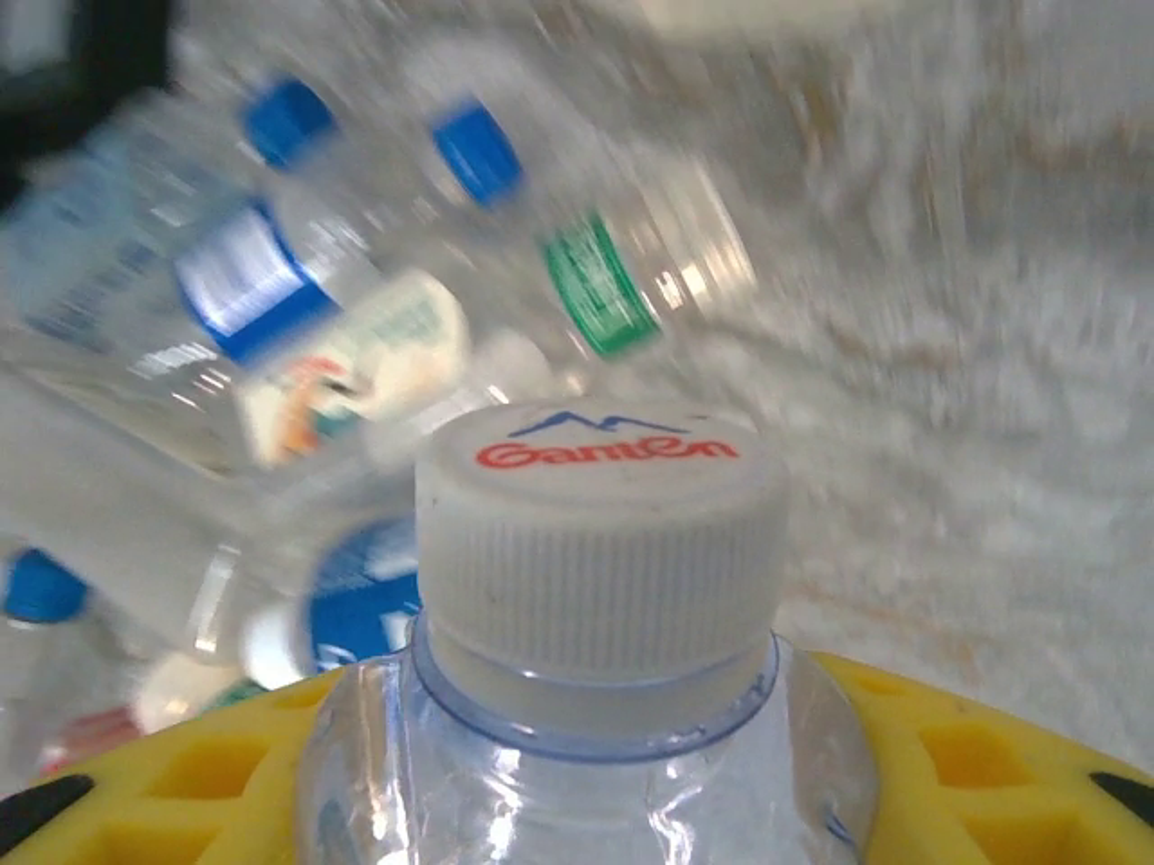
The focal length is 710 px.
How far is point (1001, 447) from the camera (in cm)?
18.6
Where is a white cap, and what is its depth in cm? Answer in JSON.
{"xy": [603, 536], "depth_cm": 6.5}
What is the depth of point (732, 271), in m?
0.18
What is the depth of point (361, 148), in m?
0.23
